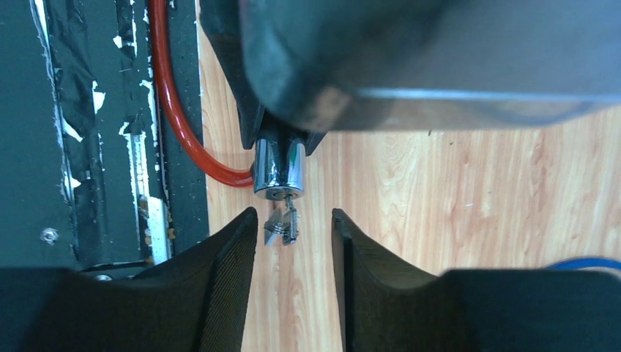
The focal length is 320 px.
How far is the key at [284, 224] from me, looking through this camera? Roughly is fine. Depth: 6 in.
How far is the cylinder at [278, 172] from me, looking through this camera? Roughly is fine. Depth: 6 in.
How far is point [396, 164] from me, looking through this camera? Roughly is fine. Depth: 12 in.
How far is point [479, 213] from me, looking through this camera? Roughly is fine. Depth: 14 in.
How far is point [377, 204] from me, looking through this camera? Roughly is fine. Depth: 12 in.
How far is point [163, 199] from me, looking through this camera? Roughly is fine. Depth: 10 in.
